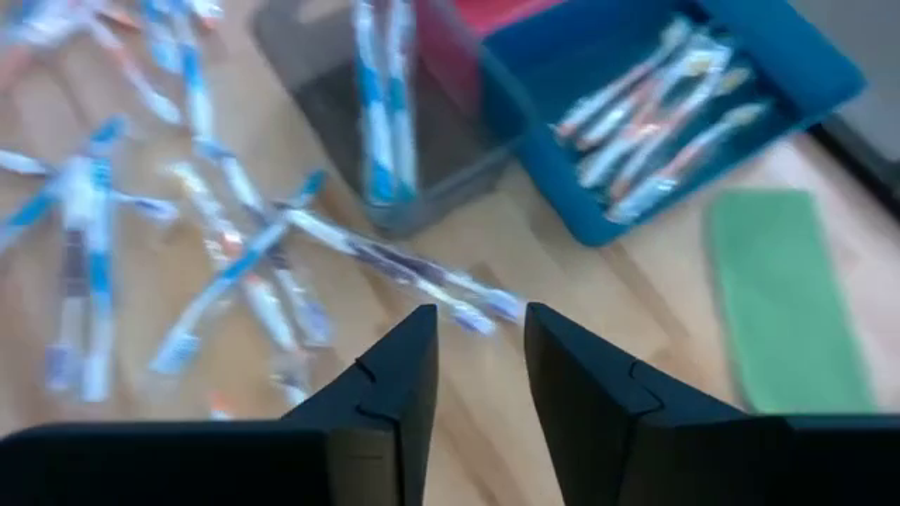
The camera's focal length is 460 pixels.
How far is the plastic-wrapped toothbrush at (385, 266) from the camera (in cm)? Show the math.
Real size ≈ 17.0 cm
Edge pixels: (293, 211), (492, 329)
Size in pixels = √((492 - 293)² + (329 - 211)²) = 231 px
Depth = focal length × real size / size in pixels = 460 × 17.0 / 231 = 33.9 cm
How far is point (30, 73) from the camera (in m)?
0.397
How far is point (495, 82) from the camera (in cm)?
33.7
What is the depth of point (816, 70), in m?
0.372
